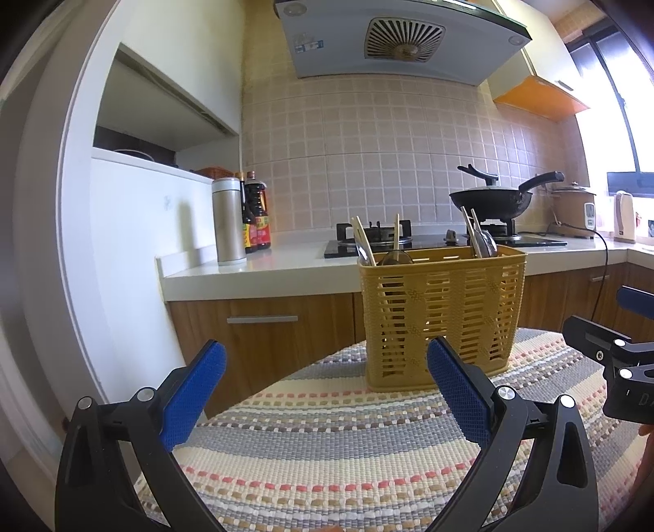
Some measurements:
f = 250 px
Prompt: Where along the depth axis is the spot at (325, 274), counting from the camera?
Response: 42.8 centimeters

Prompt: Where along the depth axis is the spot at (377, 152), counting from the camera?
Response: 93.5 centimeters

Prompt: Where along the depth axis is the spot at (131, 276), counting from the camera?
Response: 36.0 centimeters

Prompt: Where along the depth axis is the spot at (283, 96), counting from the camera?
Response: 89.7 centimeters

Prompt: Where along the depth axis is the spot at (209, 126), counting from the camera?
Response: 76.5 centimeters

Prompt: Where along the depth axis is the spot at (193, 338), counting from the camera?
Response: 48.1 centimeters

